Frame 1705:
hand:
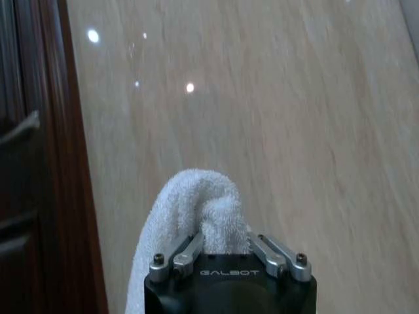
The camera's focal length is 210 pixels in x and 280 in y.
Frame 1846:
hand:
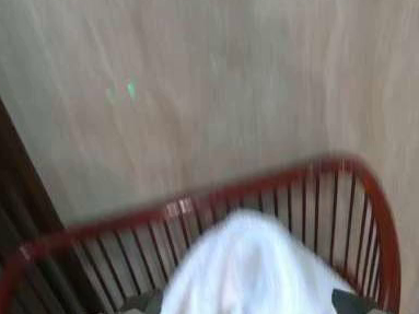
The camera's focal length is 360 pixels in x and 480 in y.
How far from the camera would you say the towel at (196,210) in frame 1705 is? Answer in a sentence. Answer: The z-distance from the camera to the towel at (196,210) in frame 1705 is 0.169 metres.
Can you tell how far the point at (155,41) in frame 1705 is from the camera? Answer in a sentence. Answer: The estimated depth of the point at (155,41) in frame 1705 from the camera is 0.306 metres.
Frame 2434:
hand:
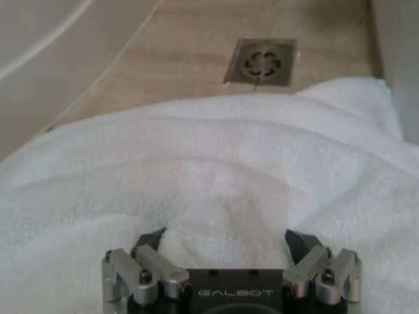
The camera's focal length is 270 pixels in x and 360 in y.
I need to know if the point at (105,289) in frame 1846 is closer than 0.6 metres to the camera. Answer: yes
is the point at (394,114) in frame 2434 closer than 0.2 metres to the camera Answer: no
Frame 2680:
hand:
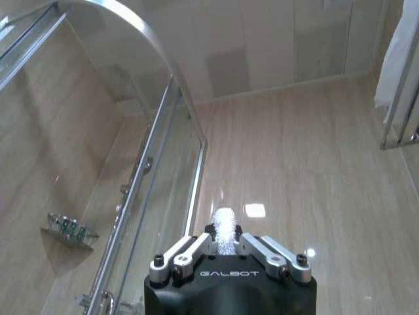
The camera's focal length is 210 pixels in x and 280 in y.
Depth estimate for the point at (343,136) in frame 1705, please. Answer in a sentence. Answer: The range from the camera to the point at (343,136) in frame 1705 is 0.289 metres.
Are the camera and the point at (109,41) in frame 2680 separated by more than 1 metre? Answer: yes
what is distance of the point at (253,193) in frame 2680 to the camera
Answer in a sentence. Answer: The depth of the point at (253,193) in frame 2680 is 1.213 metres.
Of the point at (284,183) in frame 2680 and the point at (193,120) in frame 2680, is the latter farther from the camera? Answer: yes
